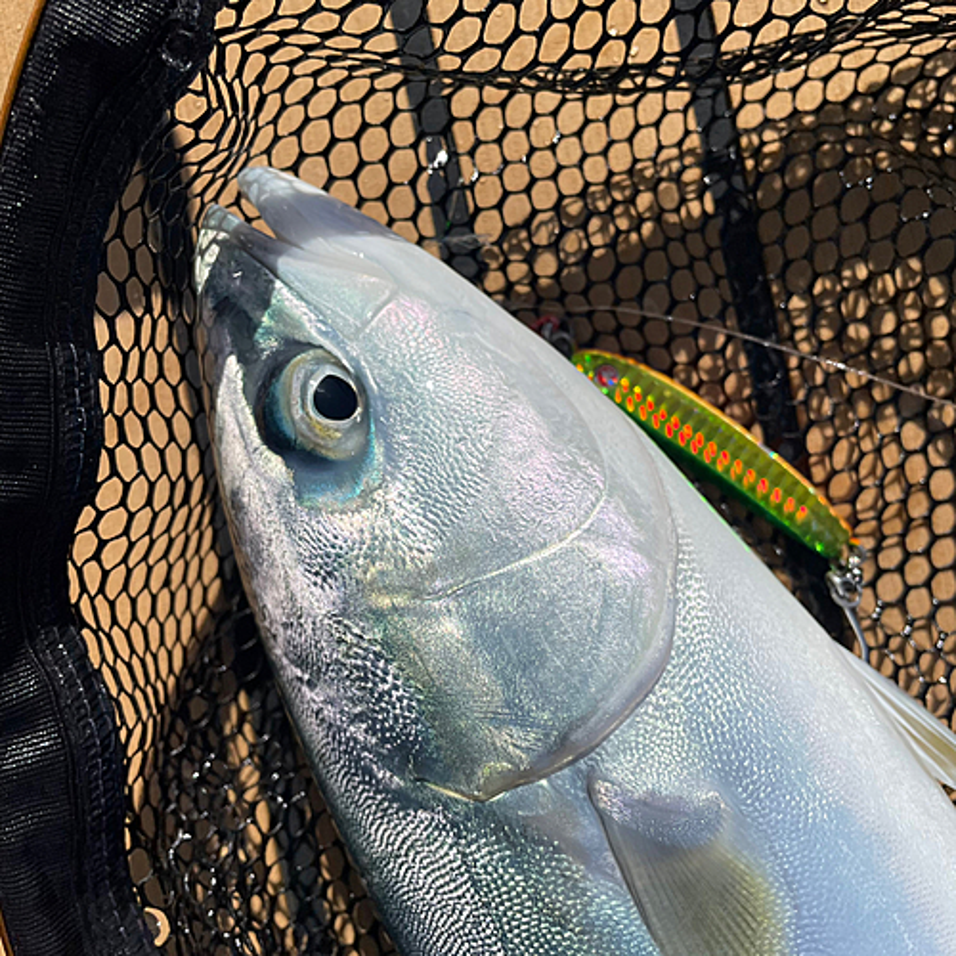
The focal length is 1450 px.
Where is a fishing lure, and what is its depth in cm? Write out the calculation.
Location: (733, 465)
Edges: (584, 350), (867, 645)
Size in the image = sqrt((867 - 584)**2 + (645 - 350)**2) = 409 px
Actual size ~ 10.3 cm
Distance = focal length * actual size / size in the image = 1450 * 10.3 / 409 = 36.5 cm
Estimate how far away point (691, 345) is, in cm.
38.1
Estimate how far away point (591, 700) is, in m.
0.273
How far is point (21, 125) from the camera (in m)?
0.290
